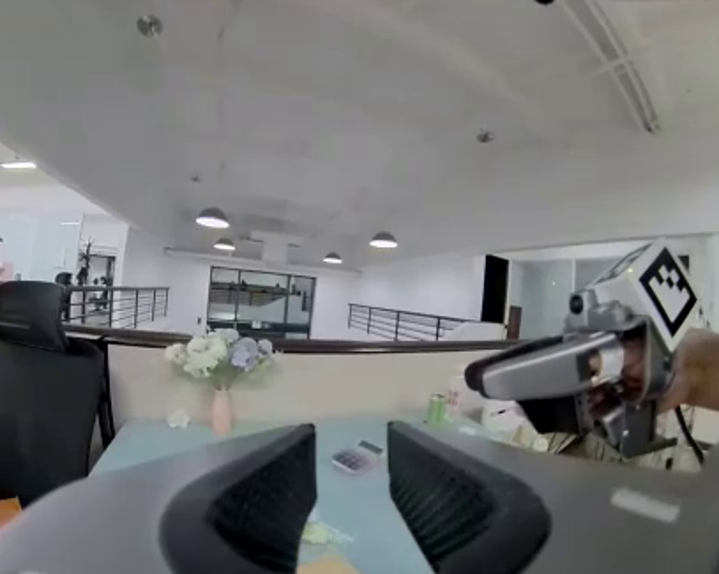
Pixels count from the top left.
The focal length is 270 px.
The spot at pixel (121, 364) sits 0.6 m from the camera.
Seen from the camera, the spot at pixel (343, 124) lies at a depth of 3.1 m.
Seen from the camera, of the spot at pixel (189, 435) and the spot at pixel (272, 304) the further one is the spot at pixel (272, 304).
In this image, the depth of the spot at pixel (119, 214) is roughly 3.1 m.
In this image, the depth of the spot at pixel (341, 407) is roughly 0.9 m.
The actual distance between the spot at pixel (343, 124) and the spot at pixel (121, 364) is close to 3.4 m.
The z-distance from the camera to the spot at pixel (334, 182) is 4.4 m.
